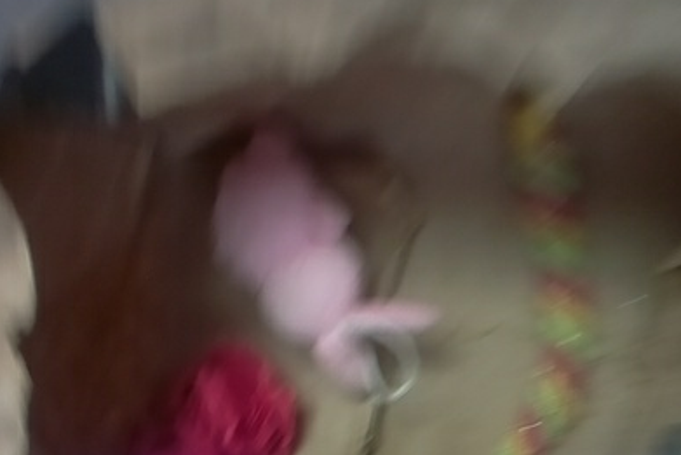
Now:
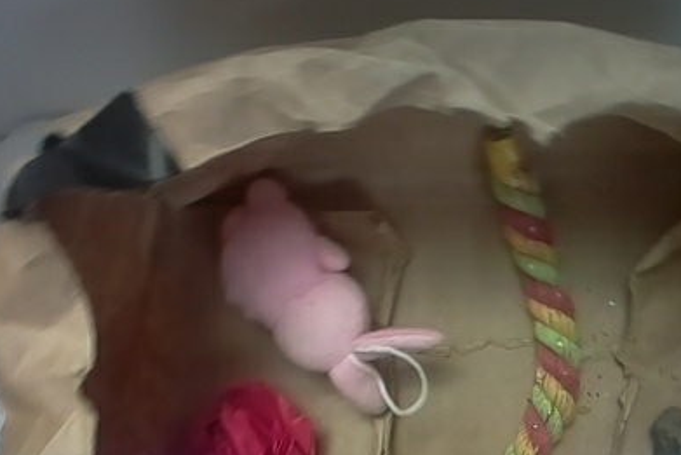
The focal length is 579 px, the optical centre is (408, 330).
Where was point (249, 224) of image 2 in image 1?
[245, 173]
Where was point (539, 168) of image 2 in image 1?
[577, 136]
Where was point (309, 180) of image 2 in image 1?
[318, 131]
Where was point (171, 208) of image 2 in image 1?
[170, 146]
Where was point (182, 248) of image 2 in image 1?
[177, 193]
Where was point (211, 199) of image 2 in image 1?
[211, 143]
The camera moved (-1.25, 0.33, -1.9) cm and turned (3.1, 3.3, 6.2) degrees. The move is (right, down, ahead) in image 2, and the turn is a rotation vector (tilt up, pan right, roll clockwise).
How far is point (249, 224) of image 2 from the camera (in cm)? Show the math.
Match in image 1: (245, 173)
Lens distortion: small
With the camera's turn undone = (245, 173) rotated by (-3.1, -3.3, -6.2) degrees = (196, 224)
Parallax in x = 196 - 249 = -53 px
Pixels from centre = 196 - 408 = -212 px
Depth = (focal length * move right - pixels from centre * move ahead) / parallax = (579 * (-1.25) - (-212) * (-1.9)) / (-53) = (-723.75 - 402.8) / (-53) = -1126.55 / (-53) = 21.3 cm
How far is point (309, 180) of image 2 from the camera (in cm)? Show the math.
Match in image 1: (318, 131)
Lens distortion: small
With the camera's turn undone = (318, 131) rotated by (-3.1, -3.3, -6.2) degrees = (266, 176)
Parallax in x = 266 - 309 = -43 px
Pixels from centre = 266 - 408 = -142 px
Depth = (focal length * move right - pixels from centre * move ahead) / parallax = (579 * (-1.25) - (-142) * (-1.9)) / (-43) = (-723.75 - 269.8) / (-43) = -993.55 / (-43) = 23.1 cm
